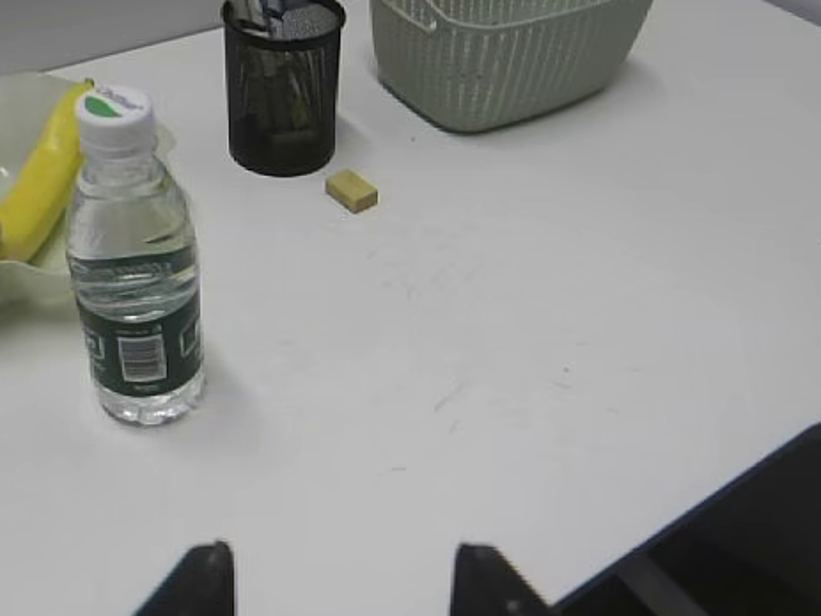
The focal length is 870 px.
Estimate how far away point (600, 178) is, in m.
0.63
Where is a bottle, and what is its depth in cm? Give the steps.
Position in the image: (130, 265)
Edges: (68, 259), (197, 252)
Span in pixels = √((197 − 68)² + (259 − 252)²) = 129 px
Real span ≈ 5.6 cm
Depth = focal length × real span / span in pixels = 870 × 5.6 / 129 = 37.8 cm
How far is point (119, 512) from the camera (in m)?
0.41
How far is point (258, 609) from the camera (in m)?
0.38
